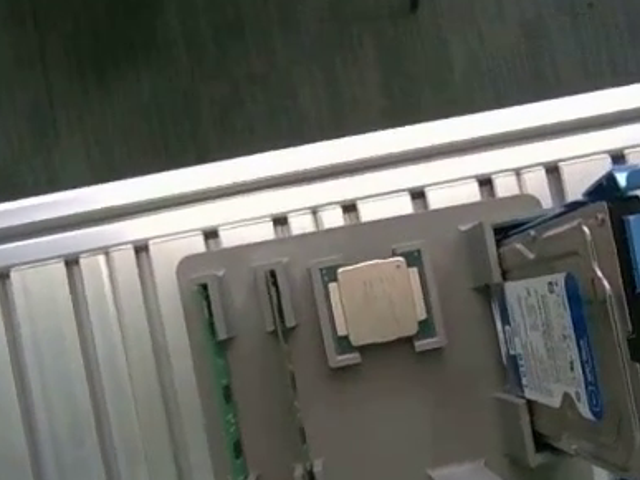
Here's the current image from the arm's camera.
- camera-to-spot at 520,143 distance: 0.388 meters
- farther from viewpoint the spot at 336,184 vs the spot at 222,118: the spot at 222,118
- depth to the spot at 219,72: 1.257 meters
